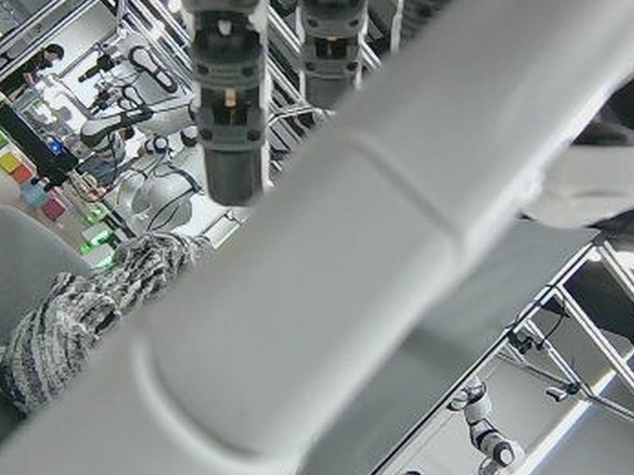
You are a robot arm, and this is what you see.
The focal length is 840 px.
**Question:** Please report how much more distance separates the camera from point x=31, y=338 than from point x=475, y=44. (Unit: m) A rough figure will do. Just the number.
**Answer:** 0.94

**Question:** How far away does point x=298, y=223 sit from the point where this was shot (m)? A rough figure will do. Just the number.
**Answer:** 0.07

**Question:** Point x=31, y=338 to point x=298, y=223, how far (m)? A rough figure will do. Just the number.
**Answer:** 1.01

**Question:** Has point x=349, y=137 got more than 0.11 metres of space between it and the camera? True or false?
**Answer:** False

**Question:** Is point x=357, y=353 less than 0.03 metres out from the lens? True or false?
**Answer:** False

**Question:** Checking: how far is point x=154, y=379 from my camera right now (m)? A rough figure will do. Just the number.
**Answer:** 0.06

**Question:** Can you tell how far point x=335, y=360 is from the camera (m)? A rough figure will do. Just the number.
**Answer:** 0.06

